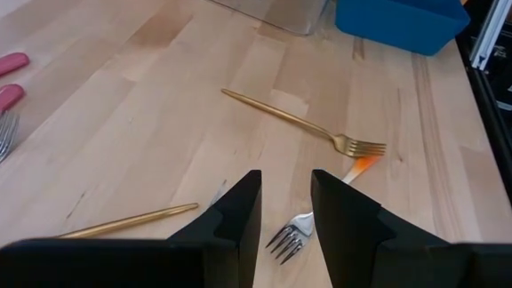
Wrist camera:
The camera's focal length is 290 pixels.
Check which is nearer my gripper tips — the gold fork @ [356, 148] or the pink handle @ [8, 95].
the gold fork
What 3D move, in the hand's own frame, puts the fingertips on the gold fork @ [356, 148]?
right: 0.093 m; down: 0.067 m; forward: 0.184 m
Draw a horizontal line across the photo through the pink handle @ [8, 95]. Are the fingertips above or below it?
below
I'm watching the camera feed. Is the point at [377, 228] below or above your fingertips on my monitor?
below
